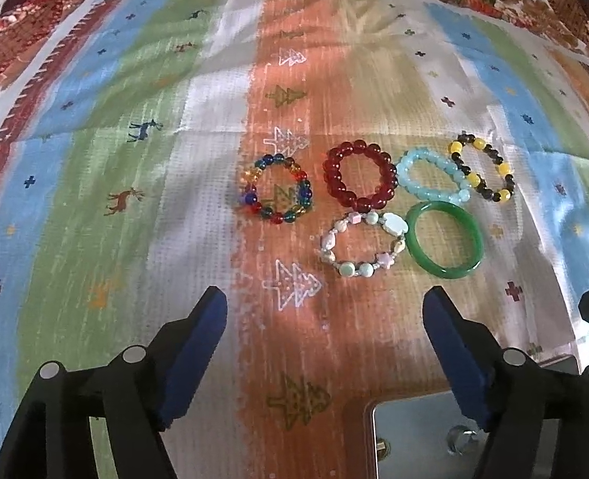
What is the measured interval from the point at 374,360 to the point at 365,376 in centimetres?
1.3

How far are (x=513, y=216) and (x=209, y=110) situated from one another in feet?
1.063

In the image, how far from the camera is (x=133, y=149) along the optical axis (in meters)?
0.272

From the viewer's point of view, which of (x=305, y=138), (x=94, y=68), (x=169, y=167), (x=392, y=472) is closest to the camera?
(x=392, y=472)

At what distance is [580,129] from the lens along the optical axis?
1.182 feet

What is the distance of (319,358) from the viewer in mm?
208

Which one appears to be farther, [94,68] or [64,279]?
[94,68]

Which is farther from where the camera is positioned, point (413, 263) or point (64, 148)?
point (64, 148)

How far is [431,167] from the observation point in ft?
0.934

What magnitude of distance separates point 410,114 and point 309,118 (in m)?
0.111

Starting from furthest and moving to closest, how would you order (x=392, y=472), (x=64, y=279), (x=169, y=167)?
(x=169, y=167)
(x=64, y=279)
(x=392, y=472)

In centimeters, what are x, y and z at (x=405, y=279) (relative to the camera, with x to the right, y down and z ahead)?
(8.4, 3.2, 23.6)

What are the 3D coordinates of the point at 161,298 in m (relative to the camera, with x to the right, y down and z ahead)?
(-0.095, 0.043, 0.213)

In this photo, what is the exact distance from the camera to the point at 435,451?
0.569 ft

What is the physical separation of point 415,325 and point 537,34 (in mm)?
846

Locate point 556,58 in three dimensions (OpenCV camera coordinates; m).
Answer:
(0.614, -0.417, 0.481)

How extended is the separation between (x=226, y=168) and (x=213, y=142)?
35 millimetres

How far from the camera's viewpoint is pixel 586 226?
272mm

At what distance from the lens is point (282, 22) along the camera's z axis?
0.388 m

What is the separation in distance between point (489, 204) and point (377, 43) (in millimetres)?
280

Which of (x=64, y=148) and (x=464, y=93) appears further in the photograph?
(x=464, y=93)

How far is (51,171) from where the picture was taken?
0.255 meters

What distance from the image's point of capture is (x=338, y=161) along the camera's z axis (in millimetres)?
281
